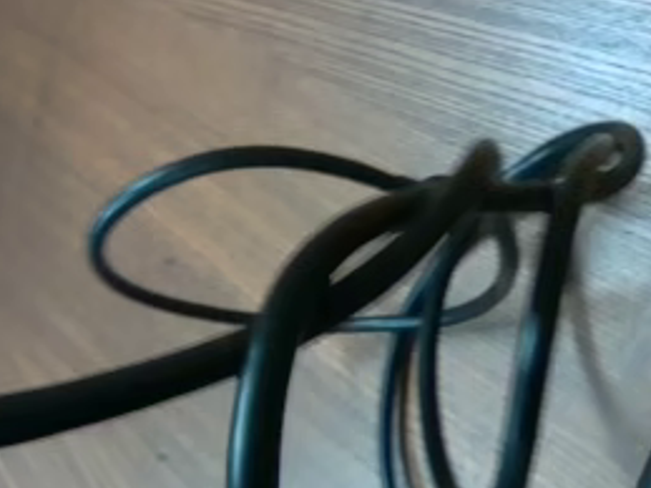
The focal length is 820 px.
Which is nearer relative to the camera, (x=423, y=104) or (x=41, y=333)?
(x=423, y=104)

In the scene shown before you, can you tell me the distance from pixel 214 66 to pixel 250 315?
0.383ft

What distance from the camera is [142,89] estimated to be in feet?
1.429

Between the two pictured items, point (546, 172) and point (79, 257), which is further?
point (79, 257)

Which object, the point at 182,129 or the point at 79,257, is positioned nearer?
the point at 182,129

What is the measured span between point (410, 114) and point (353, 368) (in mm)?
96

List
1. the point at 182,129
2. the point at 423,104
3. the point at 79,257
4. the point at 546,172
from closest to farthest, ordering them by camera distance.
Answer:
the point at 546,172
the point at 423,104
the point at 182,129
the point at 79,257

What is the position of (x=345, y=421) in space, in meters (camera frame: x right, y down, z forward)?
(0.008, 0.067, 0.307)

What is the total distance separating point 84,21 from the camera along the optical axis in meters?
0.486

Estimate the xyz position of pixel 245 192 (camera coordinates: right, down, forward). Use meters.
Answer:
(-0.032, -0.021, 0.365)

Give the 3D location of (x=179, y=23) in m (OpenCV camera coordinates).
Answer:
(-0.066, -0.103, 0.415)

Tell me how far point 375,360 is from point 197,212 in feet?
0.433

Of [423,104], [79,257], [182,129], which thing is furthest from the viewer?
[79,257]

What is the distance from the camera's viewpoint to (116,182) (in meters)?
0.447

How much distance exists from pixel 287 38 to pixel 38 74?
0.747 feet

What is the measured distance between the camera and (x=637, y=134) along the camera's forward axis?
0.749 ft

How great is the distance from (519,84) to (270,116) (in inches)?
4.98

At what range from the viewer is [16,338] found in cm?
52.2

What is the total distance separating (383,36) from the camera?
1.021 ft

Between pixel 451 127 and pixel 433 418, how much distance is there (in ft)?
0.328

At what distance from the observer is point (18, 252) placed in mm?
527

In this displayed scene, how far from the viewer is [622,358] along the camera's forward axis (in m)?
0.224

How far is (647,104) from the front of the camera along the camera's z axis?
0.228m
